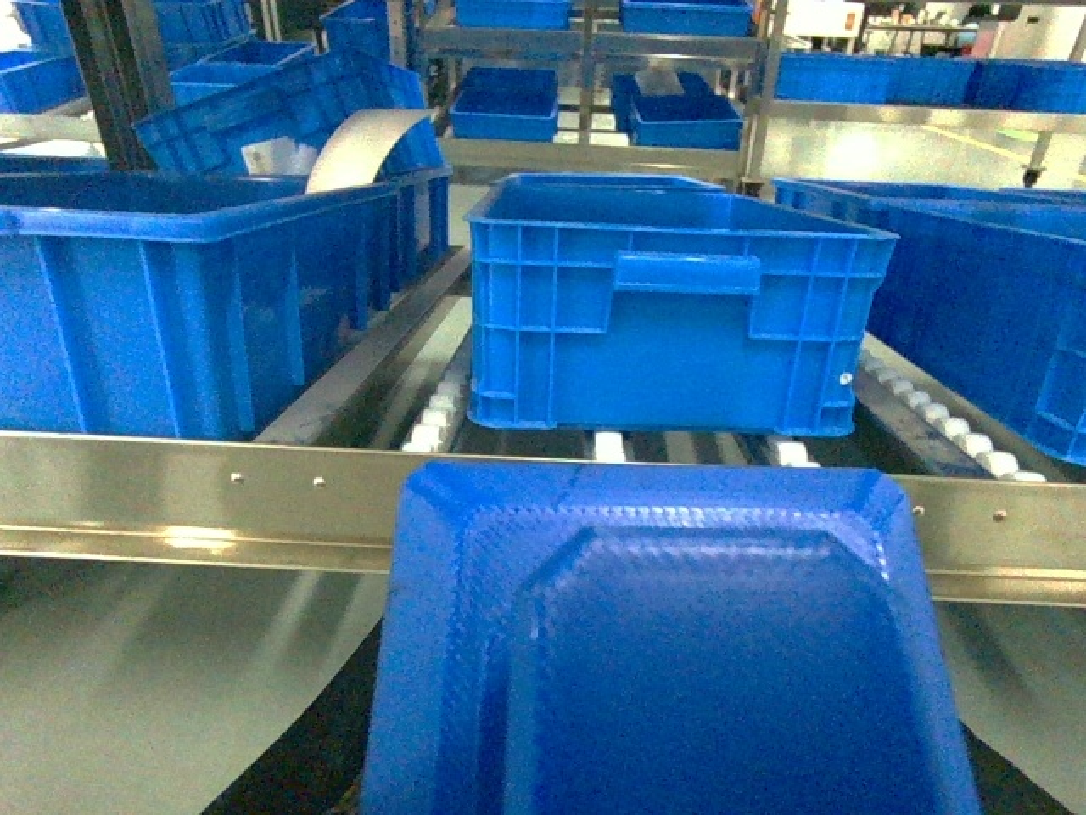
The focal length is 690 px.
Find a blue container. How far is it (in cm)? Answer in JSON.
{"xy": [671, 306], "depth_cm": 48.7}
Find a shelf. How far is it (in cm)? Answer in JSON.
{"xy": [204, 496], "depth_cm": 45.5}
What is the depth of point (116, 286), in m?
0.41
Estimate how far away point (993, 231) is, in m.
0.61
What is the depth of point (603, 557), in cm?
7.3
